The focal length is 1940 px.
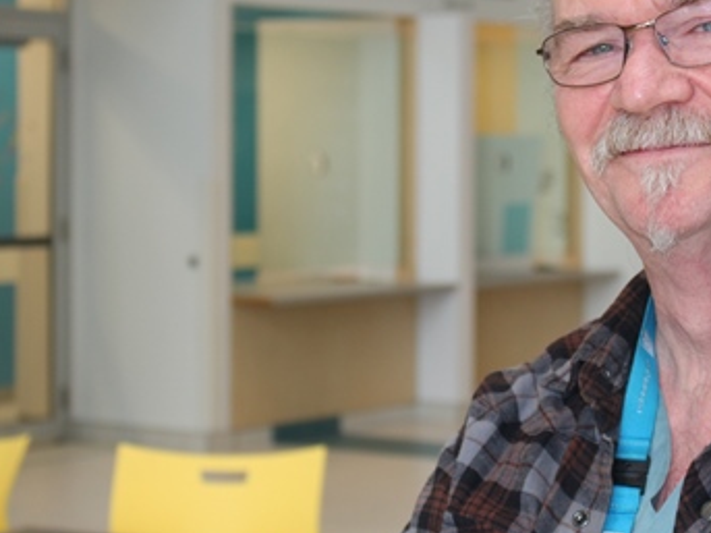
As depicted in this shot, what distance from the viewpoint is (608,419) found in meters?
1.51

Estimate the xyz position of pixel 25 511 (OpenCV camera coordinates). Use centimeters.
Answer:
(-148, 110, 880)

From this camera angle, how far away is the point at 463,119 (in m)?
12.1

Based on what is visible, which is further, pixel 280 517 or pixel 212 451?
pixel 212 451

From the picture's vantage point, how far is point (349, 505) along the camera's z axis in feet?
29.5

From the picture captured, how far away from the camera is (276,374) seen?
11.2 m

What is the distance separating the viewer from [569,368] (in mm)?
1562

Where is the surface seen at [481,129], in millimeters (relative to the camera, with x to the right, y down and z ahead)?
(824, -892, 12601)

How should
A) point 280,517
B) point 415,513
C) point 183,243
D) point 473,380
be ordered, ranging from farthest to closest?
1. point 473,380
2. point 183,243
3. point 280,517
4. point 415,513

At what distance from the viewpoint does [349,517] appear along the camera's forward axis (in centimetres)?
865

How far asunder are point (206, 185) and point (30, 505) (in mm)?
2342

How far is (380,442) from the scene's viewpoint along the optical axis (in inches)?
441

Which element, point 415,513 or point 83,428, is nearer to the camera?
point 415,513

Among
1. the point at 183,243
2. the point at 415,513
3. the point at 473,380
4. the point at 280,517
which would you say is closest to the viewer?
the point at 415,513

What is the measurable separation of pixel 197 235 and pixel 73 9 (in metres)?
1.51

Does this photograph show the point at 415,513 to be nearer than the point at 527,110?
Yes

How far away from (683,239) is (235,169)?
9491 millimetres

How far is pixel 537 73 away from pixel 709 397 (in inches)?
447

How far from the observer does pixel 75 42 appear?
36.0ft

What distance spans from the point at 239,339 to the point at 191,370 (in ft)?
1.23

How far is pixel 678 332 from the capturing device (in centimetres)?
153

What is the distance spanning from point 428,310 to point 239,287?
1723mm

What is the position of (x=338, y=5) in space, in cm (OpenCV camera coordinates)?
(-10, -152, 1131)
